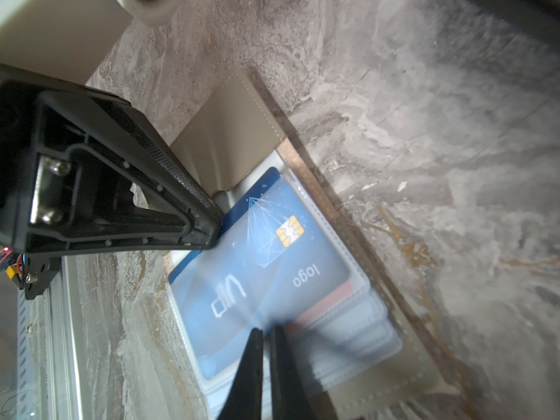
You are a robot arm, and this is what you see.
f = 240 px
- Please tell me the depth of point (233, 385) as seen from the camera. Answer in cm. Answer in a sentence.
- From the viewpoint of this photo, point (233, 385) is 6.3 cm away.
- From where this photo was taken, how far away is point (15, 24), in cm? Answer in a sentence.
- From the lens, point (15, 24) is about 8.2 cm away.
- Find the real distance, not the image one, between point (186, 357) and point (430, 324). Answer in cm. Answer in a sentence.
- Going straight from point (186, 357) to point (430, 324) covers 12.2 cm.
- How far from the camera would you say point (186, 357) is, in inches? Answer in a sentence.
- In camera coordinates, point (186, 357) has a depth of 5.2 in.
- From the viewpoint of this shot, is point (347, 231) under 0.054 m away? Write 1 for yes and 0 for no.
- 0
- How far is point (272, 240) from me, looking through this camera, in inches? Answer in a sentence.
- The camera sees point (272, 240) at a depth of 4.0 in.
